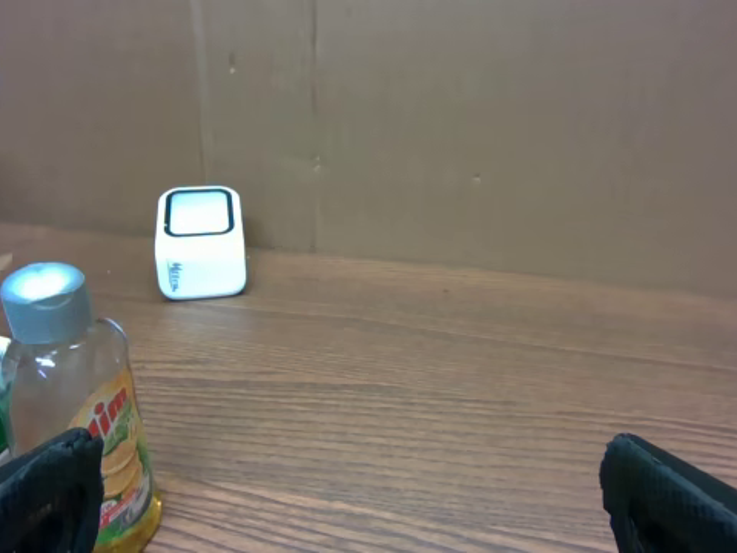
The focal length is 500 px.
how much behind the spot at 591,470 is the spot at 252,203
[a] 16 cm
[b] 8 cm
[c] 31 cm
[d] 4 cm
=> c
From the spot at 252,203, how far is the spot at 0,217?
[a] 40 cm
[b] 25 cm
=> a
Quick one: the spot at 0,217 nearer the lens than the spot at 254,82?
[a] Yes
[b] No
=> b
